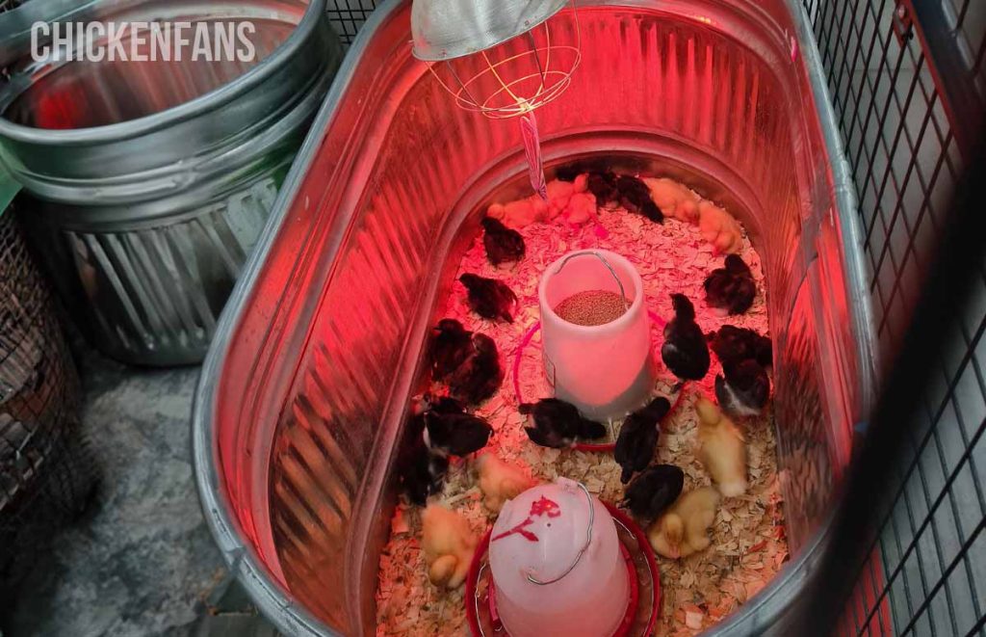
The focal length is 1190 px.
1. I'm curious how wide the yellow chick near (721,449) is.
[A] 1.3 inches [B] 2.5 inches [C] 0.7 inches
[B] 2.5 inches
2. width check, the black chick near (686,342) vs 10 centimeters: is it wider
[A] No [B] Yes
[A] No
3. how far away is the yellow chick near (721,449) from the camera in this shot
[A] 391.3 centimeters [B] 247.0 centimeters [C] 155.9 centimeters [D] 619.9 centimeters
[C] 155.9 centimeters
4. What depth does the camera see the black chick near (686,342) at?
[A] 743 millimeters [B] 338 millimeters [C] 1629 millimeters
[C] 1629 millimeters
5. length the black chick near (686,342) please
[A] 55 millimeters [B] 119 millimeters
[B] 119 millimeters
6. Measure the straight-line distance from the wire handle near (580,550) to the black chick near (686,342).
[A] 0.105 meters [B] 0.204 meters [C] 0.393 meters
[C] 0.393 meters
